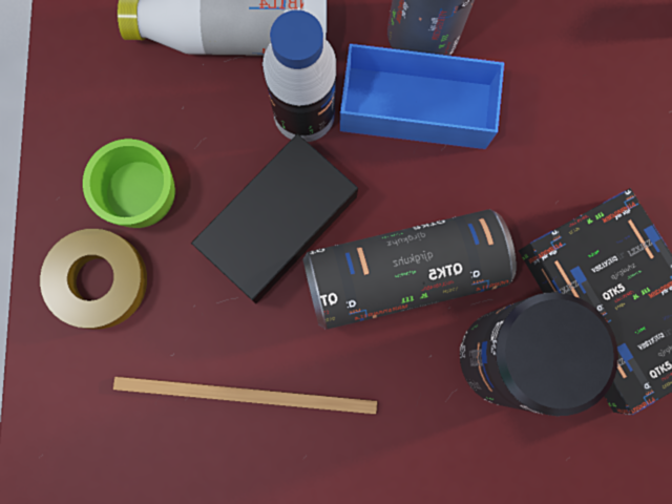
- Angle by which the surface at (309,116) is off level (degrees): 90°
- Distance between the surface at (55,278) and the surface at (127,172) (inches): 3.6 inches
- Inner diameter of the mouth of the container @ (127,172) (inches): 2.0 inches
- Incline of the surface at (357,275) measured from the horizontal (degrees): 1°
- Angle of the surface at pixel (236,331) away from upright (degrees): 90°
